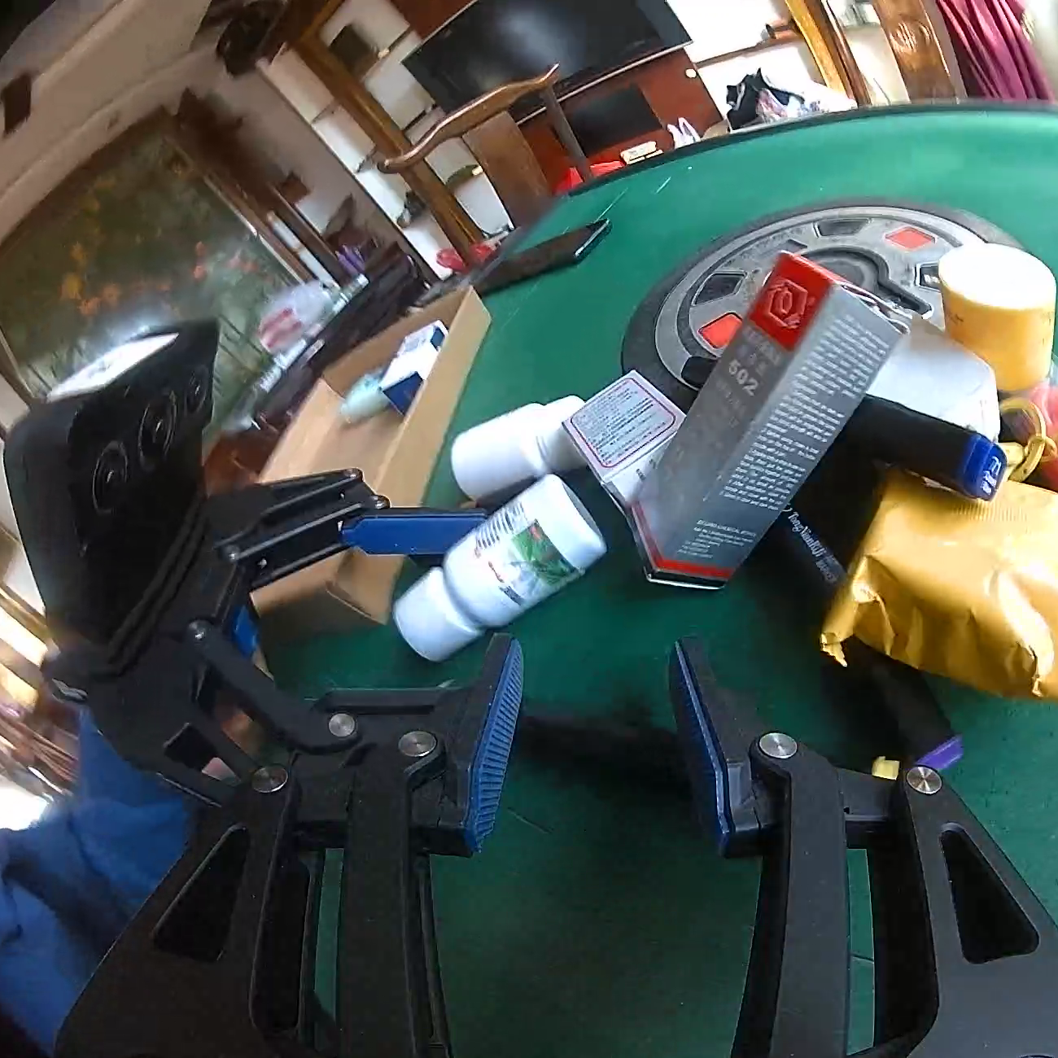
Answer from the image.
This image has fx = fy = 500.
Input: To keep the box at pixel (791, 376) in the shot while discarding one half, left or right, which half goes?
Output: Left.
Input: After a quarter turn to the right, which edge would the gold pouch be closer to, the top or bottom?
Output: Bottom.
